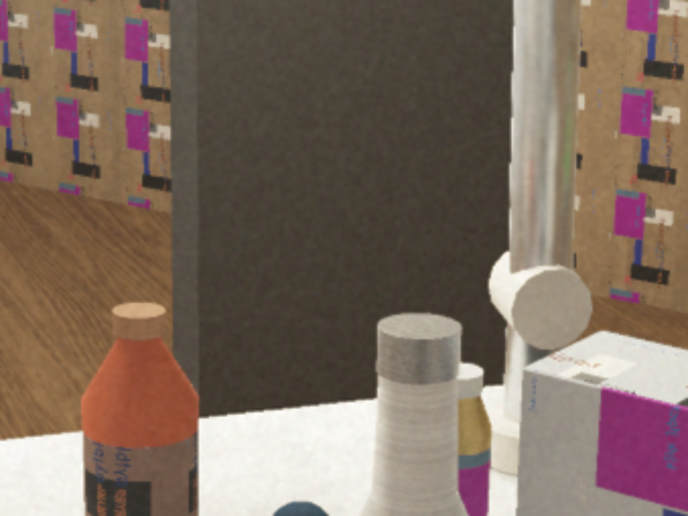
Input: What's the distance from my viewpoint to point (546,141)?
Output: 1.29 metres.
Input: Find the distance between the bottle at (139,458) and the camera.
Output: 1.11 metres.
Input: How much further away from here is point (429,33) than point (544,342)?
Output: 0.97 metres.
